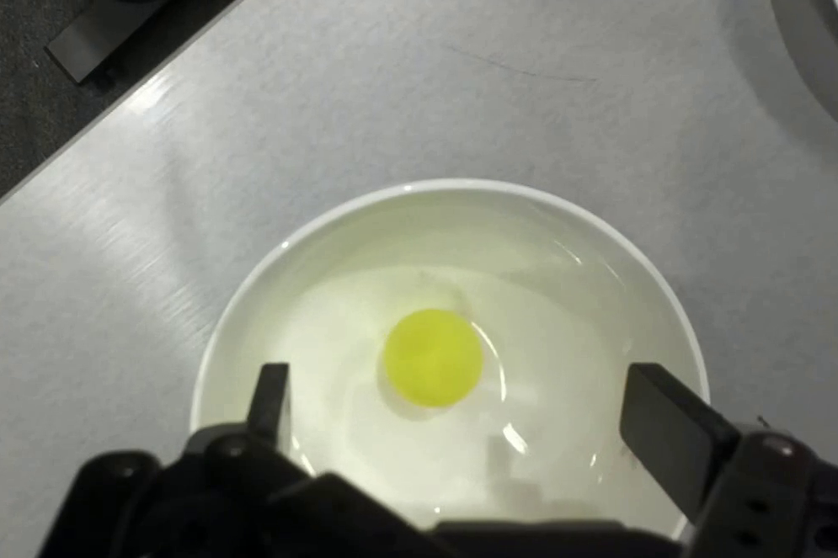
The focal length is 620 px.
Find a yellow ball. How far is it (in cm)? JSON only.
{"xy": [435, 358], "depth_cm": 24.6}
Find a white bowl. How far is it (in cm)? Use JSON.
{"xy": [483, 249], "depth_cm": 23.6}
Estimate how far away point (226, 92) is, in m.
0.26
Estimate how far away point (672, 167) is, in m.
0.27
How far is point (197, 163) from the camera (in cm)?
26.7
